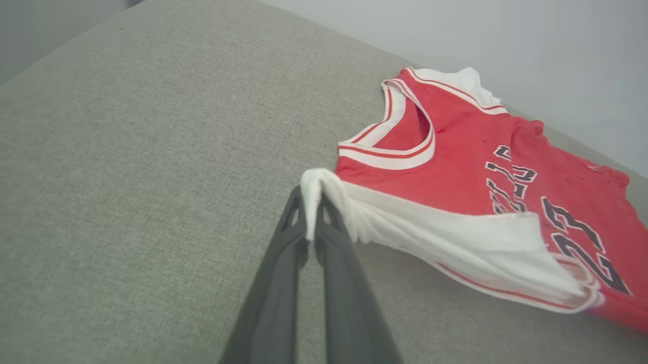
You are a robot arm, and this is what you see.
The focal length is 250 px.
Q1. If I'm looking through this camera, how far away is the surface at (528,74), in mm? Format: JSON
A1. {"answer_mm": 548}

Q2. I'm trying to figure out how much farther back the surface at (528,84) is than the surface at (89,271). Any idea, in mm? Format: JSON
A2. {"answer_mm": 423}

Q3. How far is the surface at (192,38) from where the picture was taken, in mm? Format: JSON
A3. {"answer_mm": 293}

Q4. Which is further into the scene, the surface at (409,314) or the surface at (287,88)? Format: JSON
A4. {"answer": "surface at (287,88)"}

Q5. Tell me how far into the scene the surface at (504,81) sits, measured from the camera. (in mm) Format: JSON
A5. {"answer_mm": 573}

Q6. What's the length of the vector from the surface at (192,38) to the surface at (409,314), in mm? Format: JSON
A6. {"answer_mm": 363}

